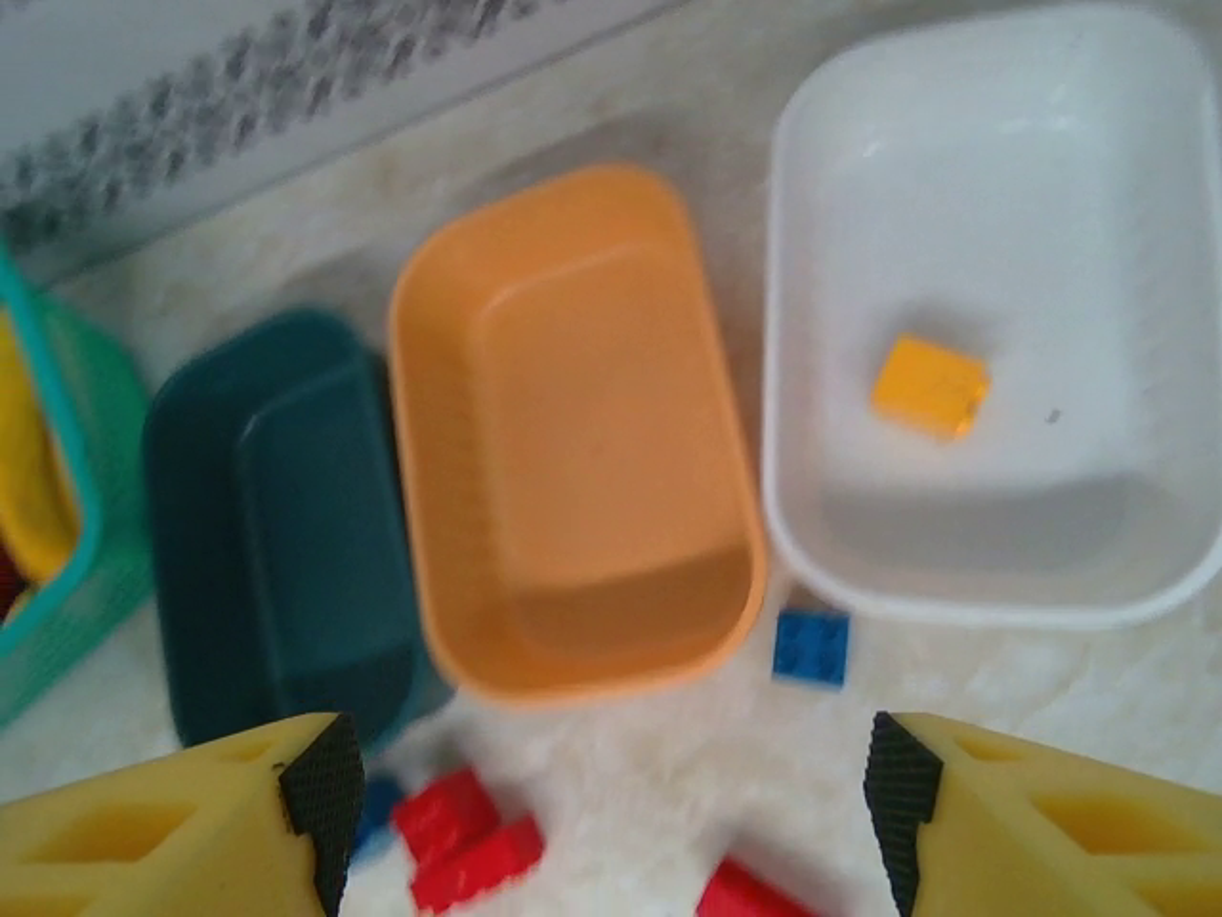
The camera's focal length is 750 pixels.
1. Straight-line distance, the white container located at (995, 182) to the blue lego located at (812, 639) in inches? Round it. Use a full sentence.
The vector from the white container located at (995, 182) to the blue lego located at (812, 639) has a length of 9 inches.
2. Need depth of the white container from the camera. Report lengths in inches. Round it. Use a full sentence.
The depth of the white container is 14 inches.
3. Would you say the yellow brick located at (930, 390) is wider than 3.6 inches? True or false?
false
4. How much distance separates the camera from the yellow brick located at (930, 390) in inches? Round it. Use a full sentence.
The yellow brick located at (930, 390) has a depth from the camera of 13 inches.
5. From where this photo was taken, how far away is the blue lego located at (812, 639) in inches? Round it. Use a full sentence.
The blue lego located at (812, 639) has a depth from the camera of 13 inches.
